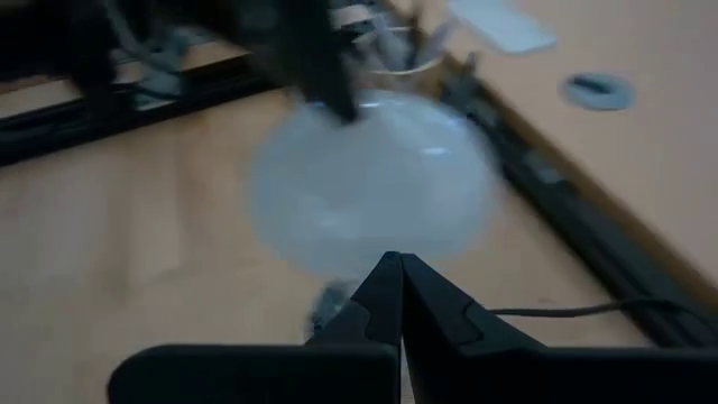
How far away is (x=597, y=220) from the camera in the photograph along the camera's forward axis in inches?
11.98

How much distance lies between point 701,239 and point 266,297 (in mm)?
349

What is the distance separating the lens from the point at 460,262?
0.961 ft

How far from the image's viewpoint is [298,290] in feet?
0.95

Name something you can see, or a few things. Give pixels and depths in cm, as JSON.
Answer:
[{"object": "globe", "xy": [370, 184], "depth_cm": 14.3}]

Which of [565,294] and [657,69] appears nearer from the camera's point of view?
[565,294]

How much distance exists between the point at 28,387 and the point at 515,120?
489 mm

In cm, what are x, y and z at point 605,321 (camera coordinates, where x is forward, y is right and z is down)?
(25.5, 17.1, 8.3)

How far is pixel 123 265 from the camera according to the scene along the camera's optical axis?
31.6 cm

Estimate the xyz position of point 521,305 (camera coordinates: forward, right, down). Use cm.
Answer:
(26.7, 11.6, 7.5)

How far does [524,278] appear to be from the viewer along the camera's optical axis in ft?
0.92

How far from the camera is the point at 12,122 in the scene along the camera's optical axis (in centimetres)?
43.3

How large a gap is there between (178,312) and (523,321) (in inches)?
10.24

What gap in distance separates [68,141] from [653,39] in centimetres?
74.4

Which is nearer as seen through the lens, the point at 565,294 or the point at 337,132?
the point at 337,132

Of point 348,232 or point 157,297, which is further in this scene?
point 157,297

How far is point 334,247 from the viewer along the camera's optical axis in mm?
138

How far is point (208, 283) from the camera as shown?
0.30 m
